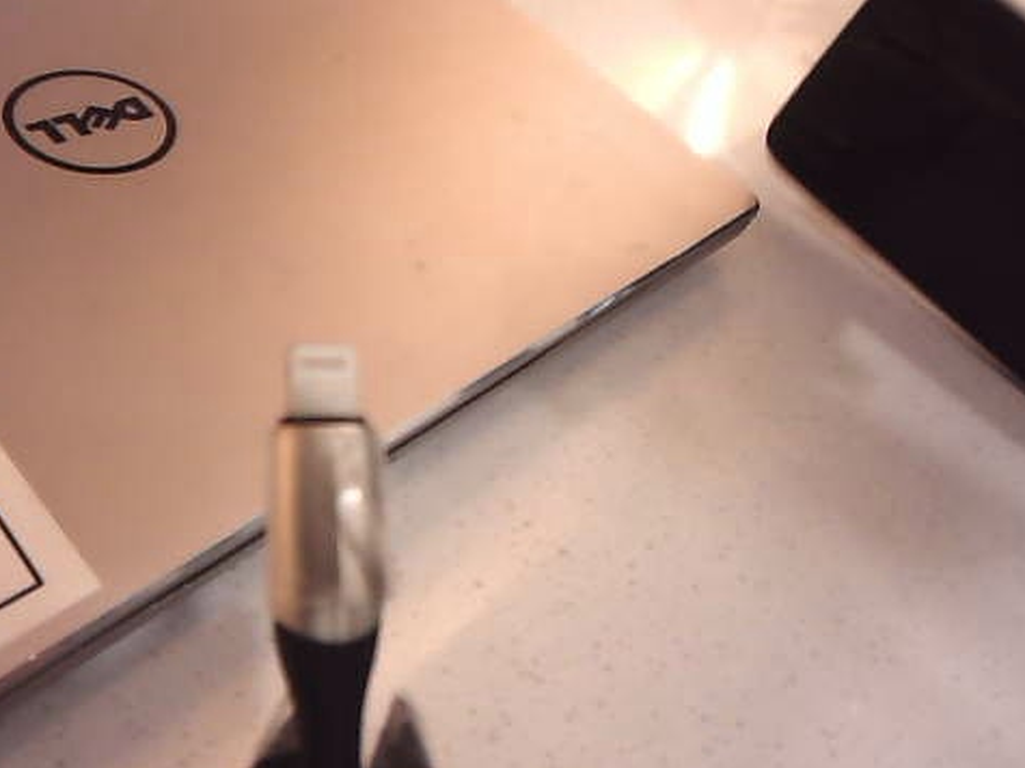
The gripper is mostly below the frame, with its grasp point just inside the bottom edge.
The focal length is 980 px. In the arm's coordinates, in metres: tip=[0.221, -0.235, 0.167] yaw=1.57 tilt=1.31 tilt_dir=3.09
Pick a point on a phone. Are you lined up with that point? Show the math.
Phone: at (965, 182)
Where the gripper would land if lowered straight down: below the image
Offset right in the image ~ 0.180 m
Offset up in the image ~ 0.214 m
Image right, in the arm's axes = (cos(yaw), sin(yaw)) = (cos(1.57), sin(1.57)) = (0.001, 1.000)
Image up, in the arm's axes = (-sin(yaw), cos(yaw)) = (-1.000, 0.001)
Move = offset right * image right + offset up * image up = 0.180 * (0.001, 1.000) + 0.214 * (-1.000, 0.001) = (-0.214, 0.180) m
New position = tip + move = (0.221, -0.235) + (-0.214, 0.180) = (0.007, -0.055) m
Distance to move = sqrt((-0.214)**2 + 0.180**2) = 0.280 m
Lined up (within 0.02 m)? 0.280 >= 0.02, so no
